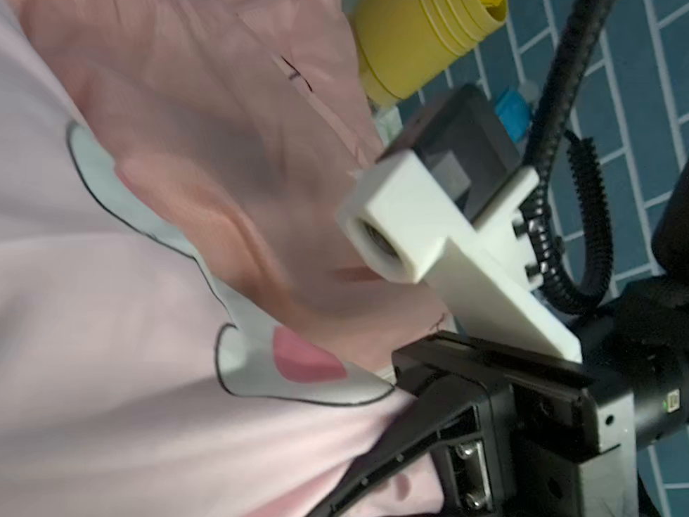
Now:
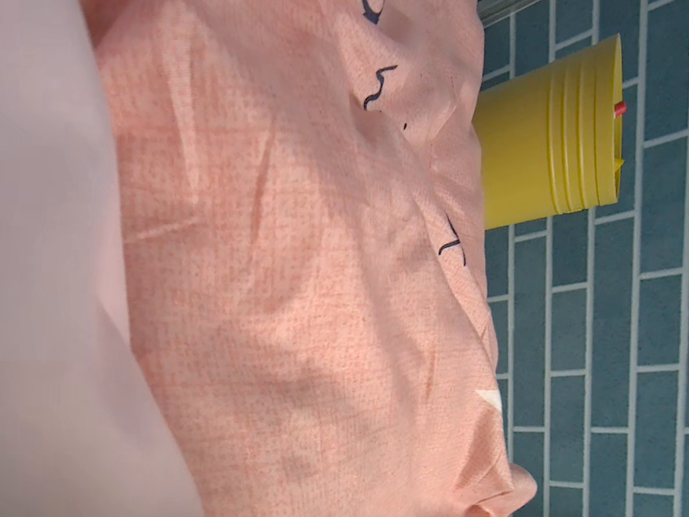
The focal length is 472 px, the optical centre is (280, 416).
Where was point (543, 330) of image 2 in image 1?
hidden
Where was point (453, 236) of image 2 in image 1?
[319, 99]
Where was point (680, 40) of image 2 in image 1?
out of view
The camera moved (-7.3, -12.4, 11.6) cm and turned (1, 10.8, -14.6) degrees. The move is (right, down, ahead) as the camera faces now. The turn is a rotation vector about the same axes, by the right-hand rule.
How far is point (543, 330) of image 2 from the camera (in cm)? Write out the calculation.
Same point in image 1: hidden, so can't triangulate
Estimated depth ≈ 58.3 cm
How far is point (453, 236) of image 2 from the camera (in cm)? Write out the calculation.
Same point in image 1: (319, 99)
Lens distortion: small, but non-square pixels can throw off triangulation
Estimated depth ≈ 24.8 cm
